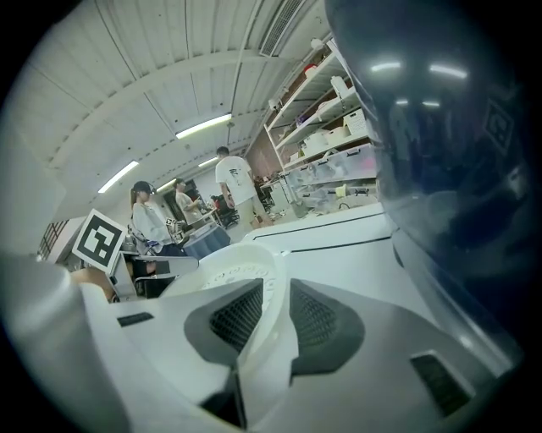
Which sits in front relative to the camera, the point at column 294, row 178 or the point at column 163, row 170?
the point at column 294, row 178

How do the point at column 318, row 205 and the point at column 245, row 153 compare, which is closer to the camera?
the point at column 318, row 205

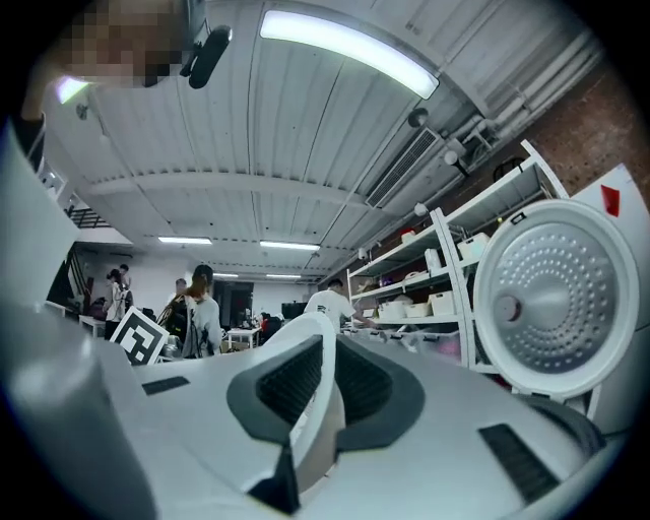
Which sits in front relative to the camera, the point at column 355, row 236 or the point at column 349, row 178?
the point at column 349, row 178

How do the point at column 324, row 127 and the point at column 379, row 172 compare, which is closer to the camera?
the point at column 324, row 127

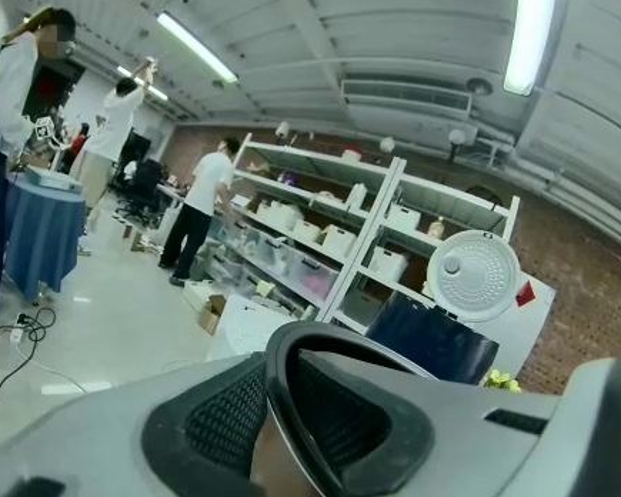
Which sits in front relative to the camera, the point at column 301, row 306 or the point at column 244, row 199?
the point at column 301, row 306

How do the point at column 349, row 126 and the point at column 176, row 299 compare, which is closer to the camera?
the point at column 176, row 299

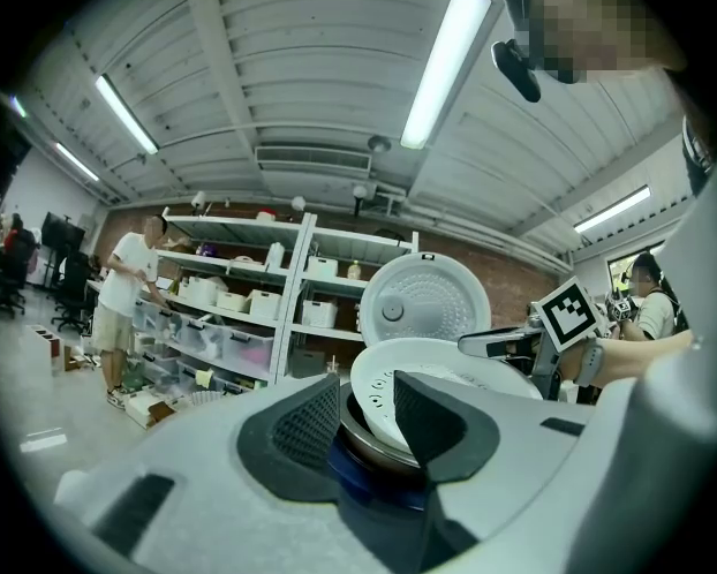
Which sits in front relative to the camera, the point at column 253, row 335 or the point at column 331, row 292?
the point at column 253, row 335

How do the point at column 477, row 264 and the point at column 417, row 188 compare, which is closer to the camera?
the point at column 417, row 188

